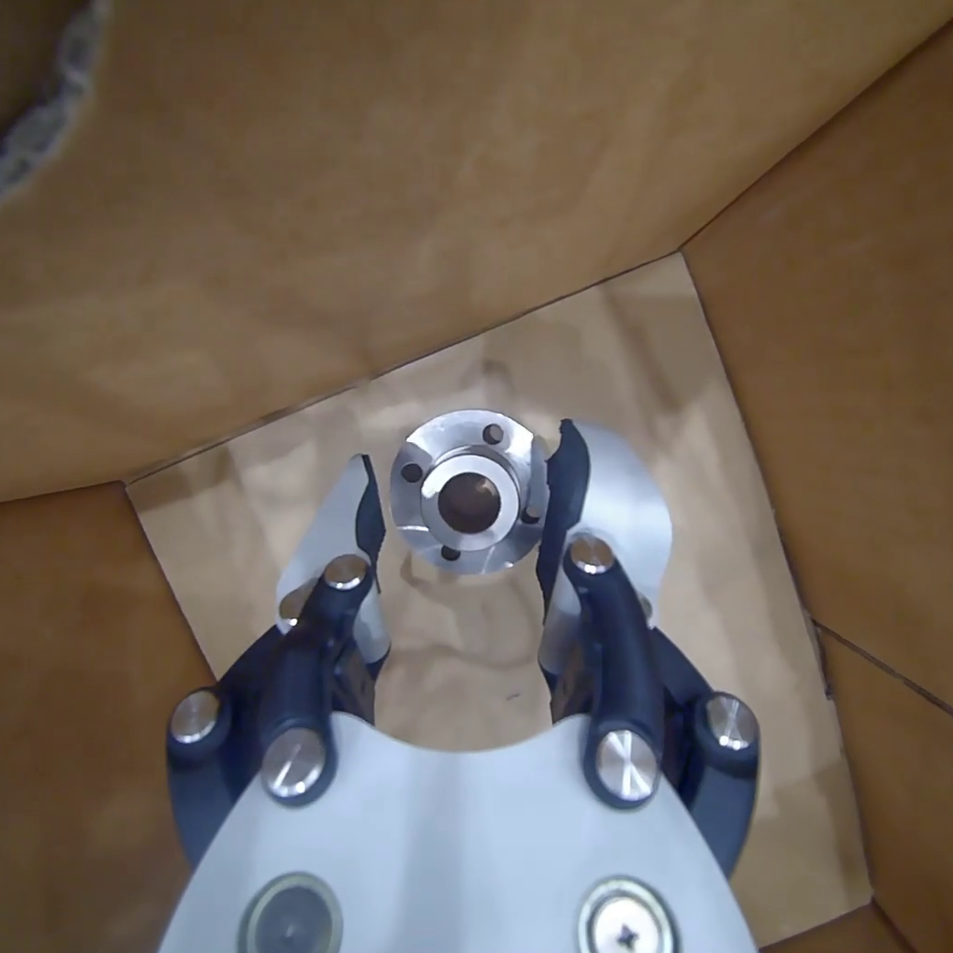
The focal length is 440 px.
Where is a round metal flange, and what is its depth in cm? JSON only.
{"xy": [468, 503], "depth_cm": 13.8}
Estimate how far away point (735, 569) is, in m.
0.153
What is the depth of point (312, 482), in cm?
15.8
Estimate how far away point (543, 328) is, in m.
0.149
